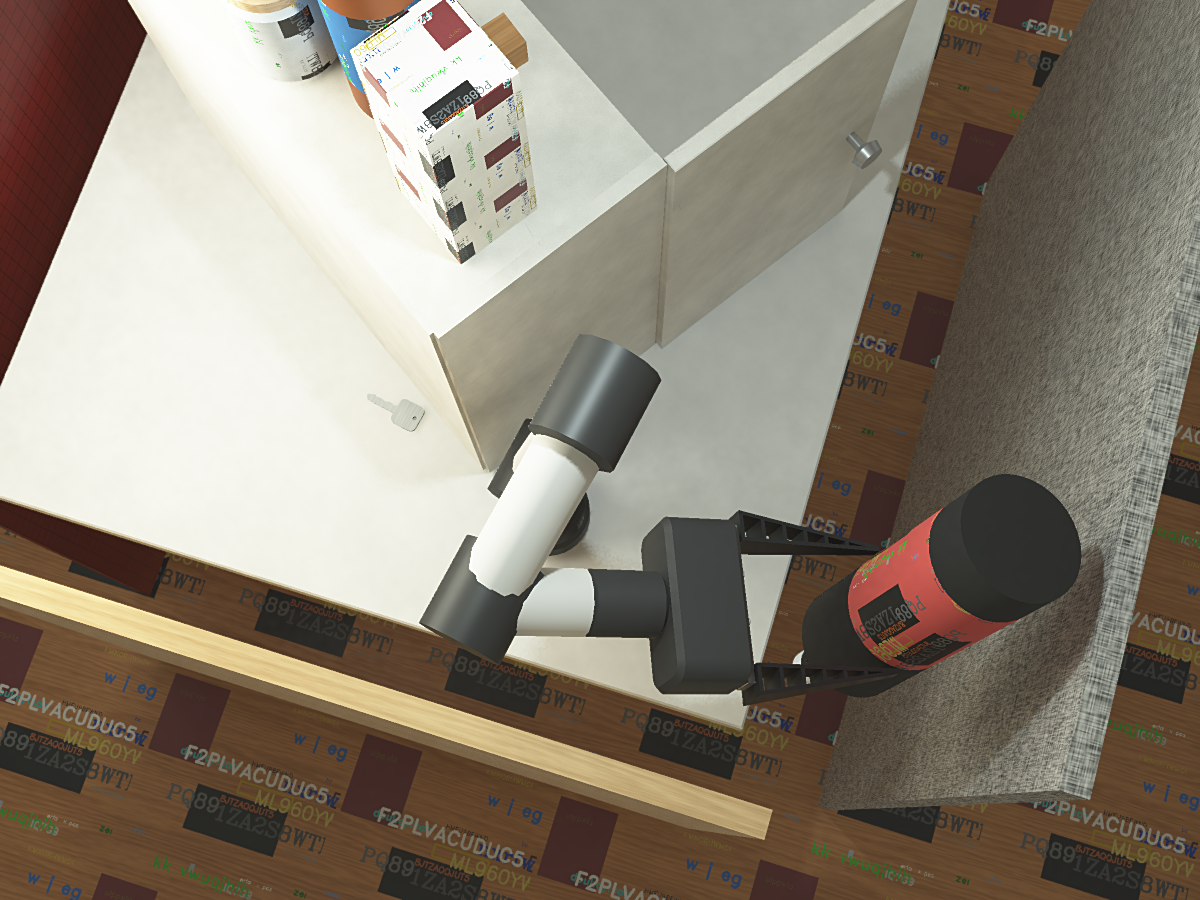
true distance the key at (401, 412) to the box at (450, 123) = 0.63 metres.
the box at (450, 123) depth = 0.88 metres.
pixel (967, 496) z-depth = 0.97 metres.
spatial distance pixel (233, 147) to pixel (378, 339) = 0.22 metres.
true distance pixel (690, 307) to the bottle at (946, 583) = 0.52 metres.
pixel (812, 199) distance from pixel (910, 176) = 1.05 metres.
